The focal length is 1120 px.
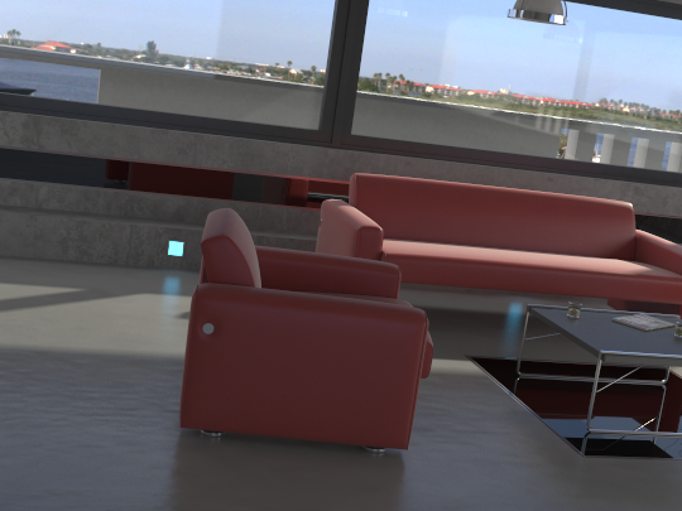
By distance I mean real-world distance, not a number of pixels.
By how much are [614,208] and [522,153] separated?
1.04 m

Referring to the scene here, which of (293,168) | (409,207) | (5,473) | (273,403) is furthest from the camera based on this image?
(293,168)

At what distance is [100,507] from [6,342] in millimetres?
2055

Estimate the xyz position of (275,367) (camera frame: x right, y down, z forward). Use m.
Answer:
(-0.28, 0.49, 4.87)

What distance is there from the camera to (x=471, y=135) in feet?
29.6

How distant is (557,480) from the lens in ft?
16.4

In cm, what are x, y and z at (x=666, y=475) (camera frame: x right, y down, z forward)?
(154, 104, 525)

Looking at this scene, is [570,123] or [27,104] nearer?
[27,104]

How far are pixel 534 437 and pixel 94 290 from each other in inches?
123

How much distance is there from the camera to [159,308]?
702cm

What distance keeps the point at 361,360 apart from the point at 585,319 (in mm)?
1987

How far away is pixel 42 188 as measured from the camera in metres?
8.14

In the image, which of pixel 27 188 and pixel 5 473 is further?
pixel 27 188

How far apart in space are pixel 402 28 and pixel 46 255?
3.19 meters

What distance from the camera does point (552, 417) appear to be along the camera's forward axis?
5.91m

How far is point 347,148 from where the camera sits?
8.71m

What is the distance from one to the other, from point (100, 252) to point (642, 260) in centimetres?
398

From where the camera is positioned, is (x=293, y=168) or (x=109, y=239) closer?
(x=109, y=239)

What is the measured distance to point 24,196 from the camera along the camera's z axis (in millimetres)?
8122

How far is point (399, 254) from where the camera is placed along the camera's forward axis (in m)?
7.14

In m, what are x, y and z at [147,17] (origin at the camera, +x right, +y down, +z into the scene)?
(-1.41, -1.74, 8.21)

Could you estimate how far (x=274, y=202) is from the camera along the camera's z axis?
8585 mm

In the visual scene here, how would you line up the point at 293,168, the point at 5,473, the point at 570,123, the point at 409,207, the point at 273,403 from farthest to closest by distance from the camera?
the point at 570,123 > the point at 293,168 > the point at 409,207 > the point at 273,403 > the point at 5,473
